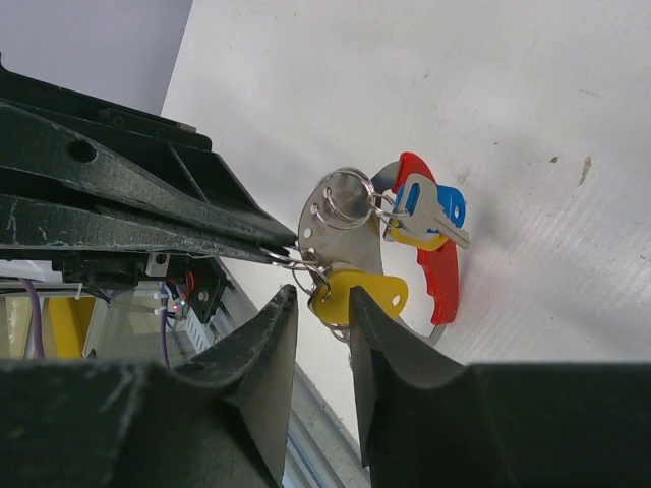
Do you think the spot at pixel x=478, y=45 or the spot at pixel x=261, y=352 is closer to the camera?
Answer: The spot at pixel x=261, y=352.
Does the camera see the spot at pixel x=448, y=153 at a greater distance than the spot at pixel x=563, y=351? True or false?
Answer: True.
depth from camera for the spot at pixel x=505, y=114
Answer: ~23.4 centimeters.
What's the depth of the spot at pixel x=570, y=64 in this frame?
Answer: ~21.0 centimeters.
depth from camera for the spot at pixel x=22, y=192
Answer: ~13.8 centimeters.
how far apart the spot at pixel x=505, y=114 and the spot at pixel x=448, y=153
Answer: ~4.1 centimeters.
